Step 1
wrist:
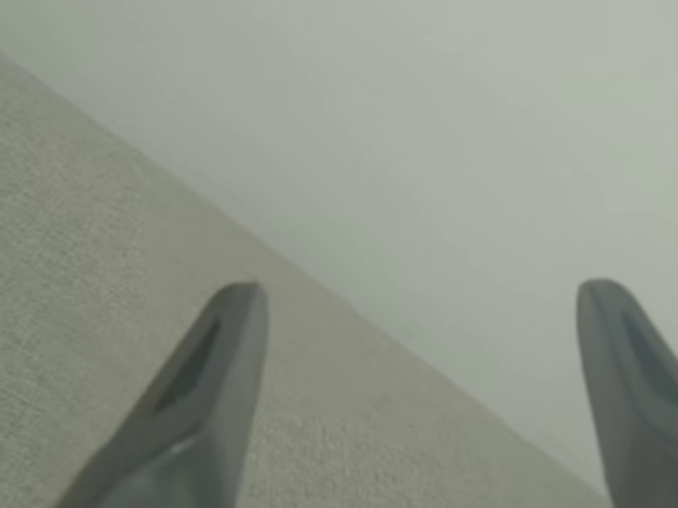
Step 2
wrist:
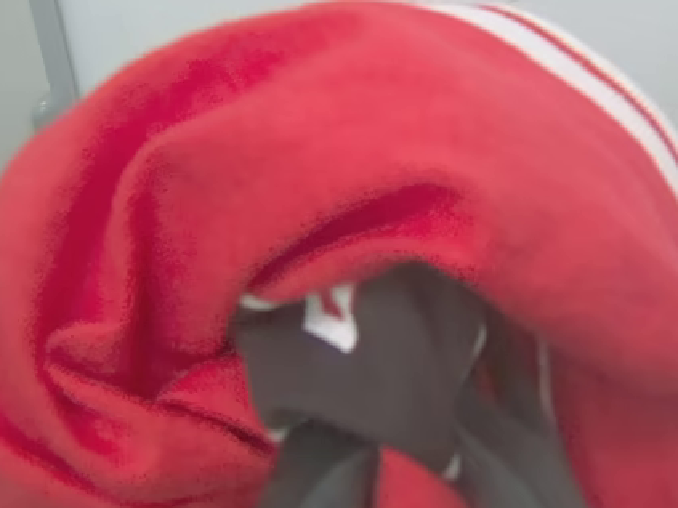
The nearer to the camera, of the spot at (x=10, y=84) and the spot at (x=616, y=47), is the spot at (x=616, y=47).
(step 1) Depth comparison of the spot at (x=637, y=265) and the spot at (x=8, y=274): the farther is the spot at (x=637, y=265).
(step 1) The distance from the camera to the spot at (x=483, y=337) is 70.7 centimeters.
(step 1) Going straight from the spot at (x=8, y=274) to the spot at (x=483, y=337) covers 47.7 centimeters.
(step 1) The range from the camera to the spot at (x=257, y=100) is 60.5 centimeters.
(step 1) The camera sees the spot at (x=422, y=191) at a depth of 63.9 centimeters.
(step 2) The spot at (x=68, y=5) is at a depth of 73.0 centimeters.
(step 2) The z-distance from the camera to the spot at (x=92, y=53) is 75.0 centimeters.
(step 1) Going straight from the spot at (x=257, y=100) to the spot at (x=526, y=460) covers 32.8 centimeters.
